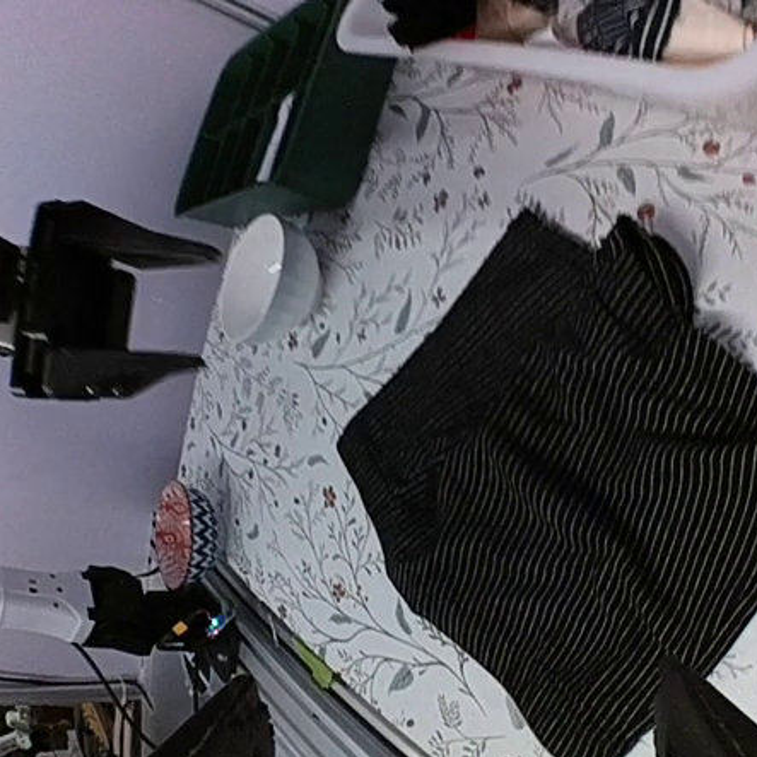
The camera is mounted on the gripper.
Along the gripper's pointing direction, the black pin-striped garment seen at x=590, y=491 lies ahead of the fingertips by 0.185 meters.
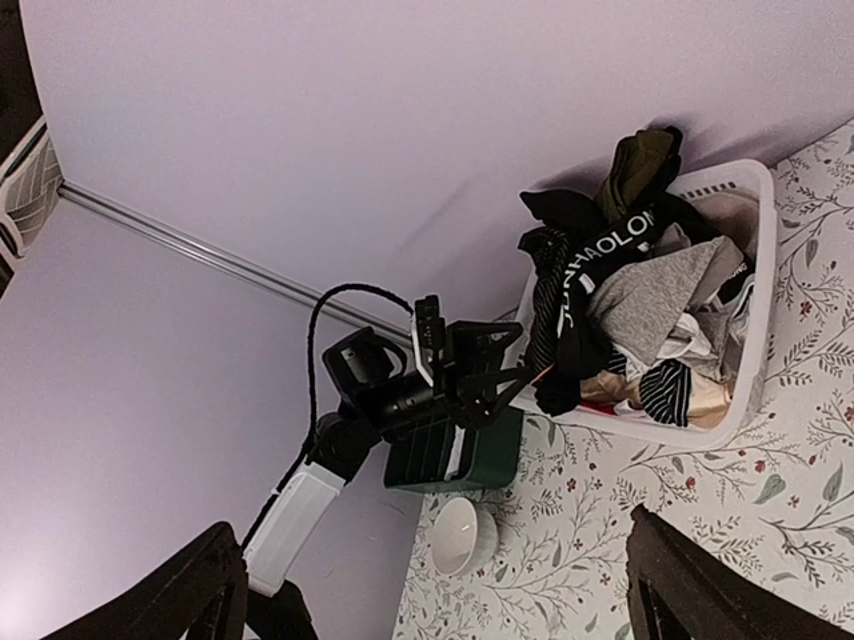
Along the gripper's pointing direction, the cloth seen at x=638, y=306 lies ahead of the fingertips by 0.284 meters.
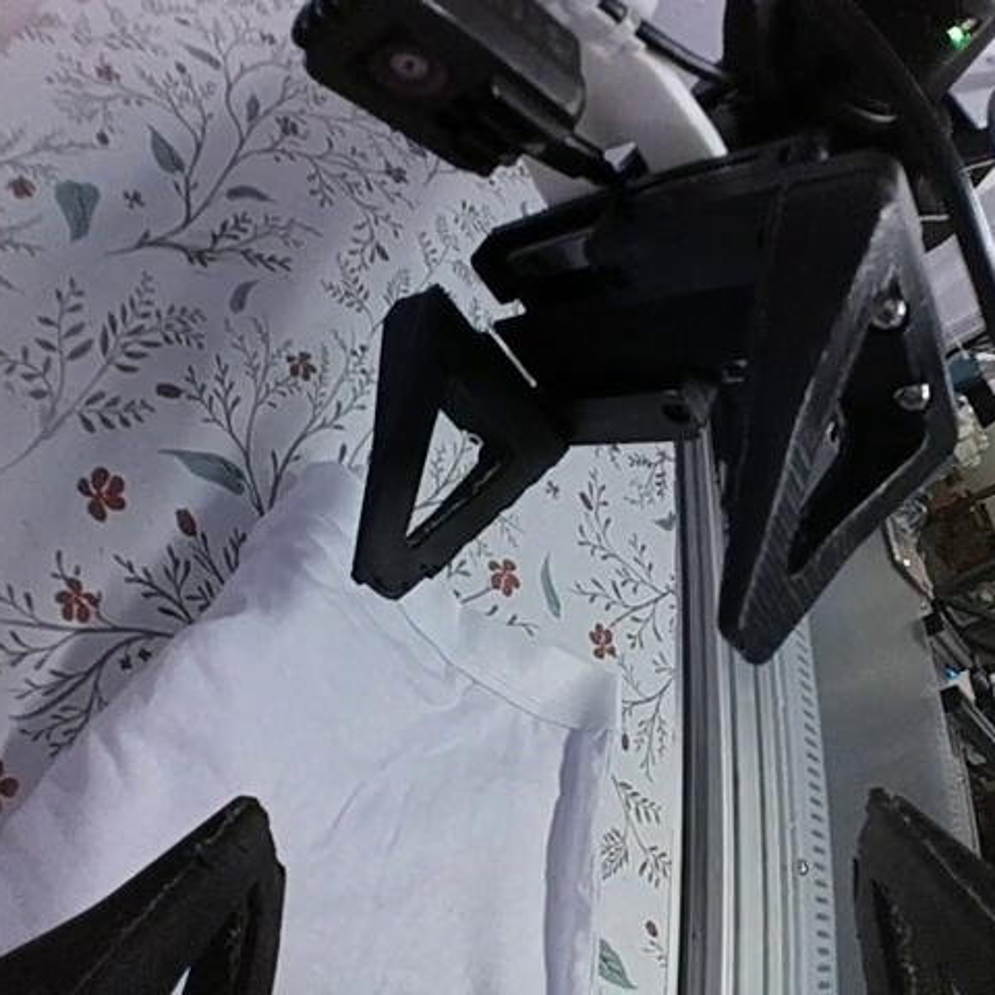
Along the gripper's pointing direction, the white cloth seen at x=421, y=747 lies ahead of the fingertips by 0.102 meters.
